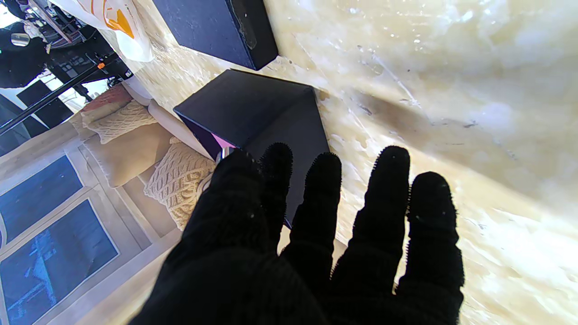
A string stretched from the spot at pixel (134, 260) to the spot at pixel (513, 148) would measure 609mm.
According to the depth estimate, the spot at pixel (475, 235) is 181mm from the camera.
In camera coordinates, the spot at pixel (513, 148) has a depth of 118mm.
